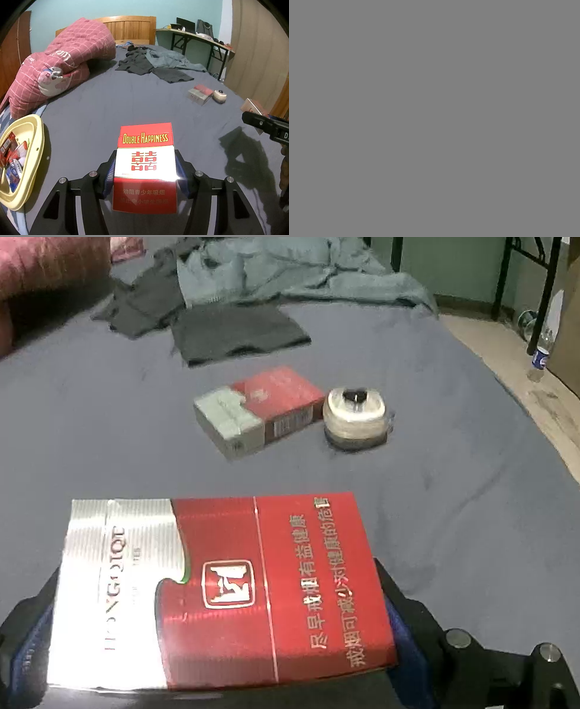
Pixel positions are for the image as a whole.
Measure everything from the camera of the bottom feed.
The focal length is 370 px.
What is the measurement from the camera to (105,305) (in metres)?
0.516

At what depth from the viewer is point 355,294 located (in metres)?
0.480

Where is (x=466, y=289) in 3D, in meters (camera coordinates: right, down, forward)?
(0.992, -0.951, 1.622)

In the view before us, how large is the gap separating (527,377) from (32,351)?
1695 mm

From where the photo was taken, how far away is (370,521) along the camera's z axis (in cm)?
22.0

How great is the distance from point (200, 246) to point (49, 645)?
0.615m

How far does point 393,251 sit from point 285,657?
1.406 m

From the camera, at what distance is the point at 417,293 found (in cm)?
51.5

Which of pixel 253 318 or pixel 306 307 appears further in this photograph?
pixel 306 307

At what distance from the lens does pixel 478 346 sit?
1.459 m

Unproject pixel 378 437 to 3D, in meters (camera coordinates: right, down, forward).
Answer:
(0.064, -0.025, 0.258)

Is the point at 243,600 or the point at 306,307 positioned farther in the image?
the point at 306,307

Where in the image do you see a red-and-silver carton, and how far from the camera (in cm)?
[219, 590], 8.6 cm

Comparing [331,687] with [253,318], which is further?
[253,318]

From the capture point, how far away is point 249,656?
7.7 cm

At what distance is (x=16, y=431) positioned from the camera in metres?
0.285

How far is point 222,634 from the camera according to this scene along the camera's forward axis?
0.260 ft

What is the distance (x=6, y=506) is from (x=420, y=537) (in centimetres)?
30.0
